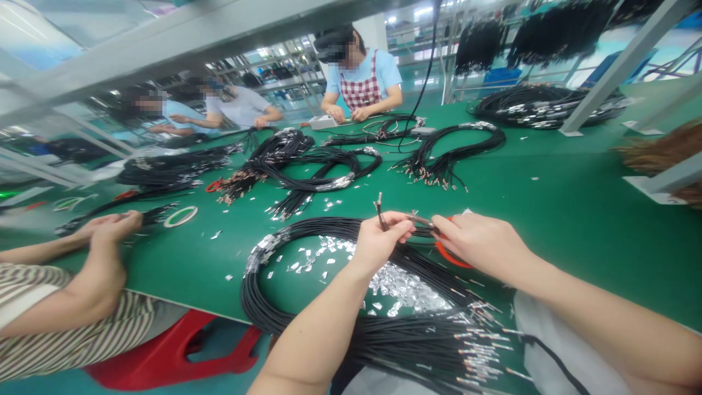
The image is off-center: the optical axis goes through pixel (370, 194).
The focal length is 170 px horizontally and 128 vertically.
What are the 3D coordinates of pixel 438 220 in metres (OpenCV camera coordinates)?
(0.094, 0.047, 0.237)

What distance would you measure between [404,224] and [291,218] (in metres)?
0.355

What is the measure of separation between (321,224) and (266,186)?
0.351 metres

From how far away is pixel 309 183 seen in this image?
21.78 inches

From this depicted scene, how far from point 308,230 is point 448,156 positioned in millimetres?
485

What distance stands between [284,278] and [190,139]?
1640mm

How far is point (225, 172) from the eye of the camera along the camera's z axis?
0.784m

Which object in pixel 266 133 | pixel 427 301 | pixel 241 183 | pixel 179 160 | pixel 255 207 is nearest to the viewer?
pixel 427 301

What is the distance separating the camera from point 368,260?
0.212 m

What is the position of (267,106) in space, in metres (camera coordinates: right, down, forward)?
(-0.768, -0.874, 1.276)

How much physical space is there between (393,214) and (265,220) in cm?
41.9

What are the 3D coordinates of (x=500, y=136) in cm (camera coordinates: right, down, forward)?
(42.6, -25.3, 56.4)

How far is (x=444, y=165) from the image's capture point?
0.512m

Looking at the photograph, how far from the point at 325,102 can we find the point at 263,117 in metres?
0.513

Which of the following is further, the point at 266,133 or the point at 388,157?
the point at 266,133

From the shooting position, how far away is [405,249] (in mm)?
346

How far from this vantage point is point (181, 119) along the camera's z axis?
1037 mm

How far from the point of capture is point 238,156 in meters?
0.899

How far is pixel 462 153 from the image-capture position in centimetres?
53.1

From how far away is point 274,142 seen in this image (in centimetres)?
87.5

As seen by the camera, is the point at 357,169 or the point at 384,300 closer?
the point at 384,300

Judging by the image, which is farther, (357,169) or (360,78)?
(360,78)

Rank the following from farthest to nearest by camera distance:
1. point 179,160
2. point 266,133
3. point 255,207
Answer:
1. point 266,133
2. point 179,160
3. point 255,207
